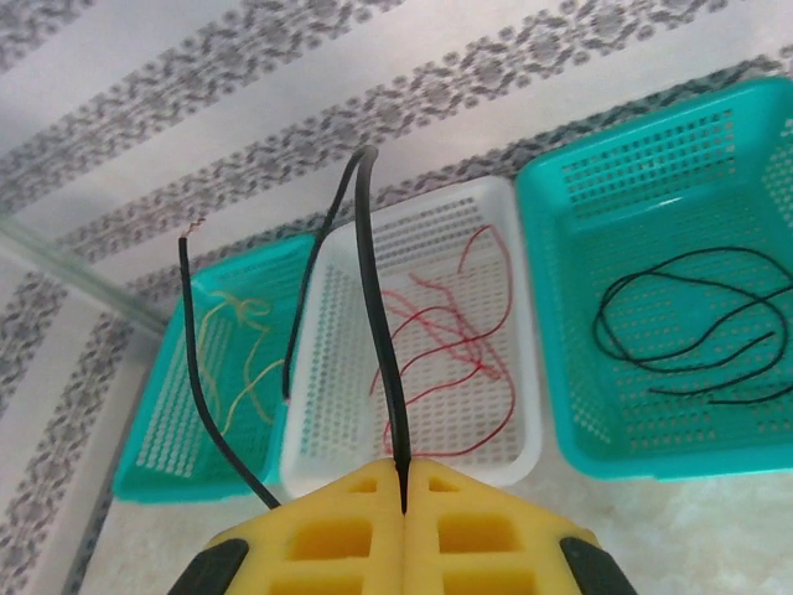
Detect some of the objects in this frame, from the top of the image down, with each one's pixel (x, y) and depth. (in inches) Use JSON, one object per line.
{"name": "teal plastic basket", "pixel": [710, 170], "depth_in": 20.5}
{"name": "white plastic basket", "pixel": [466, 238], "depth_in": 24.6}
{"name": "yellow wire", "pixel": [247, 308], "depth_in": 31.0}
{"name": "black wire", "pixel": [602, 334], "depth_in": 20.0}
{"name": "teal plastic basket", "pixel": [169, 455], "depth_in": 26.0}

